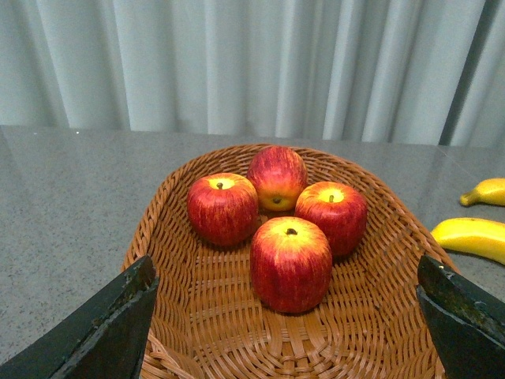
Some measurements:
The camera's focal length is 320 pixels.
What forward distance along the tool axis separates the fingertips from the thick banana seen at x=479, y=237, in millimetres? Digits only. 183
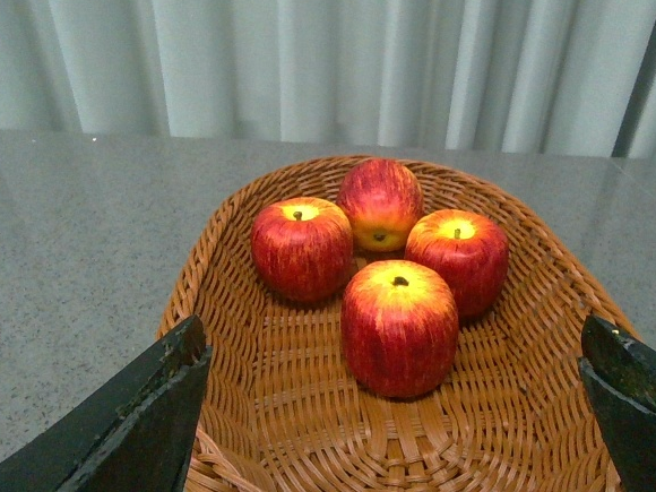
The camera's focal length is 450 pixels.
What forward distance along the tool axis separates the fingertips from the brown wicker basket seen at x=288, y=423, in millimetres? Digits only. 77
